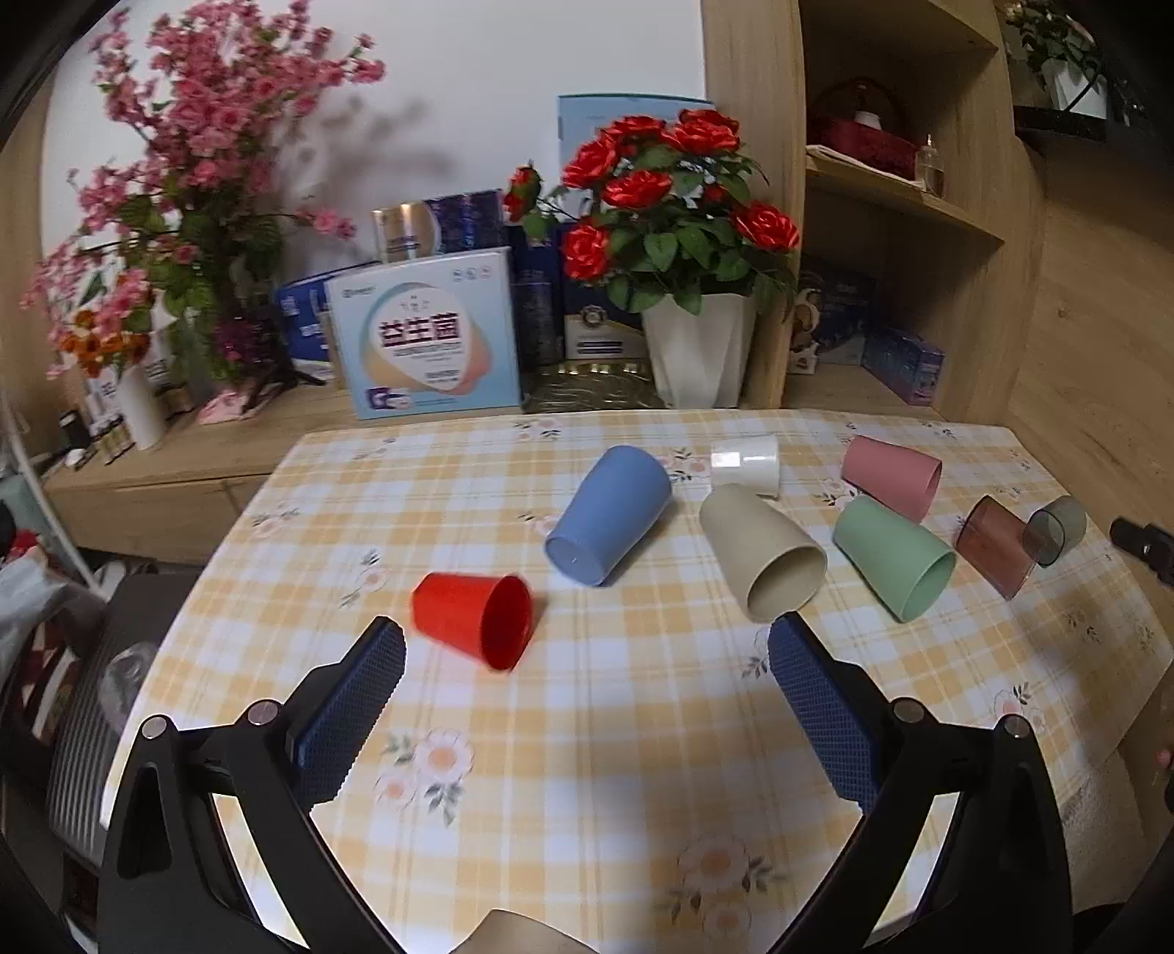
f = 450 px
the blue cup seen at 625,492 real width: 60 mm
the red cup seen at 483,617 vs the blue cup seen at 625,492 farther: the blue cup
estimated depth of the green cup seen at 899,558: 277 mm
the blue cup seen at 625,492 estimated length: 117 mm
